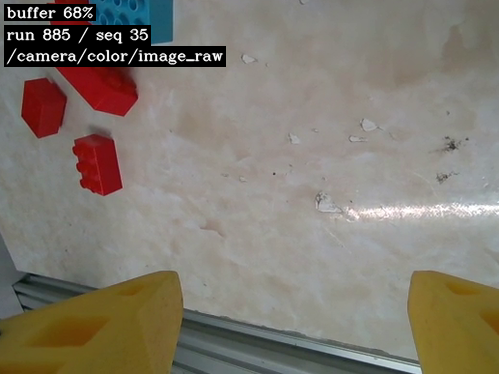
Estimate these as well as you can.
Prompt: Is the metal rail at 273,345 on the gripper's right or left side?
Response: left

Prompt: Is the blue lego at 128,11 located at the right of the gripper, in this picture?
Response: nope

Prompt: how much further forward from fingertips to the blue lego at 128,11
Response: around 18.5 centimeters

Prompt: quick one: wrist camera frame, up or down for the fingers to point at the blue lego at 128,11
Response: up

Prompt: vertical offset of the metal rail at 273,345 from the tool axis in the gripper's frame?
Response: 20.5 centimeters down

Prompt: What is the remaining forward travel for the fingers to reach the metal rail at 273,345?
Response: around 13.6 centimeters

